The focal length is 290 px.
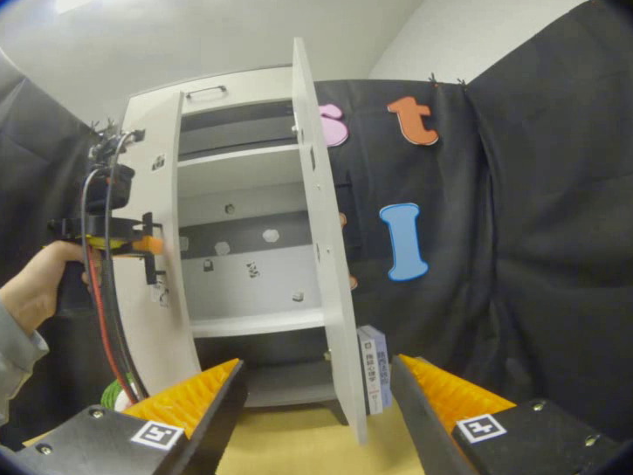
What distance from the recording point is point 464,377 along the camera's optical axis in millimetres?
960

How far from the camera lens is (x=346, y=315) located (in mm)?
341

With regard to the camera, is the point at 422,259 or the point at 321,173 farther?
the point at 422,259

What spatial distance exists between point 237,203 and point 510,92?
116.5 centimetres

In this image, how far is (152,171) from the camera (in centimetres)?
35.0

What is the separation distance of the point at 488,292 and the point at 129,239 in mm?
1197

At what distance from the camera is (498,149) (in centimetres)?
92.6

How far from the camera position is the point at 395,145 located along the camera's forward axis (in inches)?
40.20

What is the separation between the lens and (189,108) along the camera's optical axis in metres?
0.624

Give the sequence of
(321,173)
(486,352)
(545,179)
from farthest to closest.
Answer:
(486,352) > (545,179) > (321,173)

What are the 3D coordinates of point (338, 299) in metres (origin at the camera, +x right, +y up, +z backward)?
(0.029, -0.093, -0.360)

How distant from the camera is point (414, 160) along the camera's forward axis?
1.018 m

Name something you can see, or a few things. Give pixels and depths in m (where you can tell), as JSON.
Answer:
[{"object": "tall white double-door shoe cabinet", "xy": [243, 213], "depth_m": 0.907}, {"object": "tan floor", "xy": [294, 465]}]

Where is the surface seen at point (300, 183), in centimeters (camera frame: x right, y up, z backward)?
(-5.2, 20.5, -92.5)

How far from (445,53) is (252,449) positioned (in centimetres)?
198.4

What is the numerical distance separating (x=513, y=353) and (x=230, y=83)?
146.0cm

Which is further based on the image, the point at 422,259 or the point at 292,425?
the point at 422,259

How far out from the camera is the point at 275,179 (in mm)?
875
